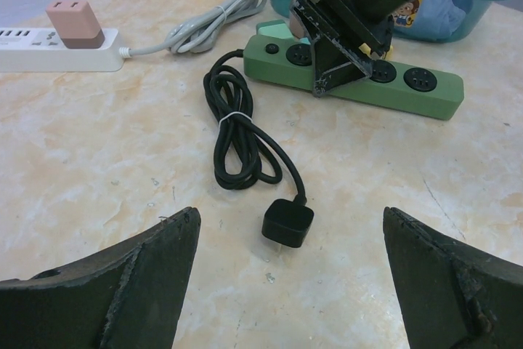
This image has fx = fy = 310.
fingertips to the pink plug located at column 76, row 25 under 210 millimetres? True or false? false
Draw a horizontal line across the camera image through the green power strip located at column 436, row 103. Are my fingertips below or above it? below
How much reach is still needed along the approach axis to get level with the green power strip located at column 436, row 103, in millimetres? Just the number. 203
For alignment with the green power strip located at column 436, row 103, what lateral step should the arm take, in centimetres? right: 16.1
